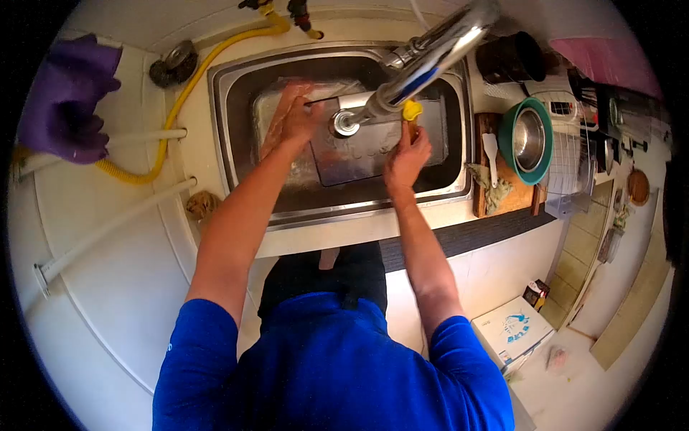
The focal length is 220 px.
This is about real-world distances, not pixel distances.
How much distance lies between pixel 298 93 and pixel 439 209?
0.549 meters

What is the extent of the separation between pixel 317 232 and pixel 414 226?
26.6 cm

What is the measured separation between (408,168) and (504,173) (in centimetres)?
34.7

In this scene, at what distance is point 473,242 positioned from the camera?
4.920 feet

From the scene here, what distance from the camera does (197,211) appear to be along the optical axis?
456 millimetres

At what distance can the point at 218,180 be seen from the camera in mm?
466

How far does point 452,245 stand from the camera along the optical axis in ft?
4.867

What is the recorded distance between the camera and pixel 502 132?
47.4 centimetres

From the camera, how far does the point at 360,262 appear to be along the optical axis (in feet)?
2.451

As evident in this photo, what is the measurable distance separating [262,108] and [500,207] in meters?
0.804

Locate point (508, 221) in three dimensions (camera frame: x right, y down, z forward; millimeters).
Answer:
(1306, 84, 1418)

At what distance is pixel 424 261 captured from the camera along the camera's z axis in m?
0.389

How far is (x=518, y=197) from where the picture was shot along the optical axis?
1.840 ft

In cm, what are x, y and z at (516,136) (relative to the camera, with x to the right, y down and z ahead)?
(53.5, -23.5, 50.7)

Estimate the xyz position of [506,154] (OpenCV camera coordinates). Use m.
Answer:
(0.468, -0.165, 0.500)

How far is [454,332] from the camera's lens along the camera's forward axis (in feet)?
0.838
